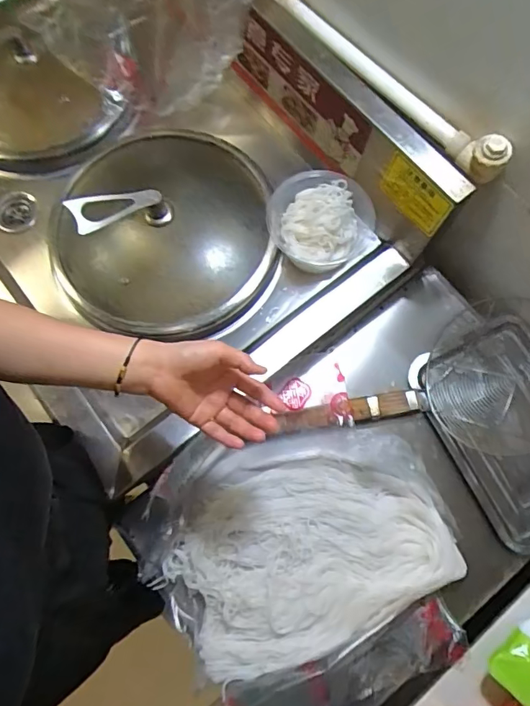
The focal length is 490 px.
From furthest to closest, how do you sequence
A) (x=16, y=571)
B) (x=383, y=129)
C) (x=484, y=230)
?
(x=484, y=230), (x=383, y=129), (x=16, y=571)

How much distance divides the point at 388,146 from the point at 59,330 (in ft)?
1.406

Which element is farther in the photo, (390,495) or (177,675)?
(177,675)

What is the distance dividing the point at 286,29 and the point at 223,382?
18.90 inches

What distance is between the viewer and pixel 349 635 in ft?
2.043

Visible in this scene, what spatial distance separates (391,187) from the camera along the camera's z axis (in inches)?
24.55

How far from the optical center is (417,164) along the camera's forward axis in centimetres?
57.5

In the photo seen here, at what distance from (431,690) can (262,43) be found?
0.867m

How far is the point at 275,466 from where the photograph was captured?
69.5 cm

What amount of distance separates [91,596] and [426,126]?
25.90 inches

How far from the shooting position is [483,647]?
2.057ft

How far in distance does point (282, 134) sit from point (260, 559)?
0.630 metres

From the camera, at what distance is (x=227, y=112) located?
2.617 feet

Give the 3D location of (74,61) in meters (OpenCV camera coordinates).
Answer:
(-0.280, -0.428, 0.716)

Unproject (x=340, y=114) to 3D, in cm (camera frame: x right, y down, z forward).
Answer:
(9.7, -30.6, 62.5)

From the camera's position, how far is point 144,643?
1.261 meters

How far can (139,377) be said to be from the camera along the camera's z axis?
46.4cm

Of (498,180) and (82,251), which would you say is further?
(82,251)

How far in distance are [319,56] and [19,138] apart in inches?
17.81

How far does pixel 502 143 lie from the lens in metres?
0.535

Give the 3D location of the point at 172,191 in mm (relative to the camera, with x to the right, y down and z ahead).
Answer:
(-137, -238, 718)

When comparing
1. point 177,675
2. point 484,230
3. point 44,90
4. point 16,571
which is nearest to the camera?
point 16,571

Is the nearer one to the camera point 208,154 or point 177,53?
point 177,53
